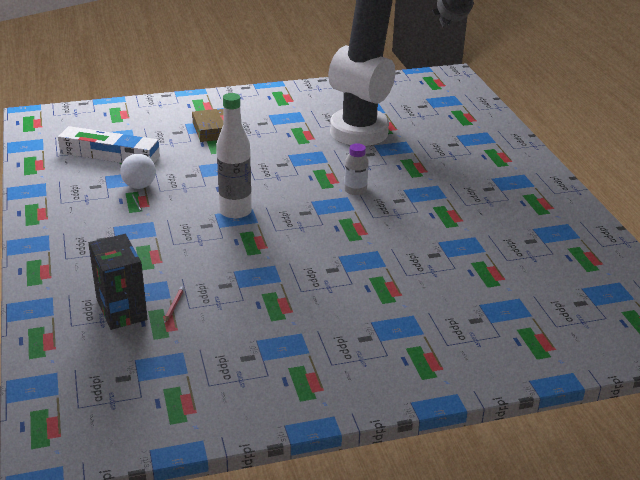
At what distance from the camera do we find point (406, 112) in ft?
6.869

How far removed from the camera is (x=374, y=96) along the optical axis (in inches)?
74.81

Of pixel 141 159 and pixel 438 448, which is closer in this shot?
pixel 141 159

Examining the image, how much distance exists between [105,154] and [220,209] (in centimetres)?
31.0

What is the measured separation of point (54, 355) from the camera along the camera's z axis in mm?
1403

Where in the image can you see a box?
[106,145]

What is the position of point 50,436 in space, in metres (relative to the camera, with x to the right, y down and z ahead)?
(-0.365, 0.266, 1.269)

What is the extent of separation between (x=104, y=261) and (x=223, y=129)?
36.0 cm

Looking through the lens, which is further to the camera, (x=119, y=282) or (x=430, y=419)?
(x=119, y=282)

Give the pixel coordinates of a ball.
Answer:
(138,171)

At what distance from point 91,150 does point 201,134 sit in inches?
8.92

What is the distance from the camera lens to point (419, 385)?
136.5cm

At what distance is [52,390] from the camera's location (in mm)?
1342

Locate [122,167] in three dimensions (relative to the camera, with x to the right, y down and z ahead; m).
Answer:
(-0.373, -0.137, 1.771)

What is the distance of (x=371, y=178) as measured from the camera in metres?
1.852

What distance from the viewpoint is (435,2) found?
13.168 feet

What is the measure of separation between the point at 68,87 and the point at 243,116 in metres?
2.169

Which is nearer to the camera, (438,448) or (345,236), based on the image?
(345,236)

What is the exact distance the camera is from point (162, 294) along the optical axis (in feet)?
5.023
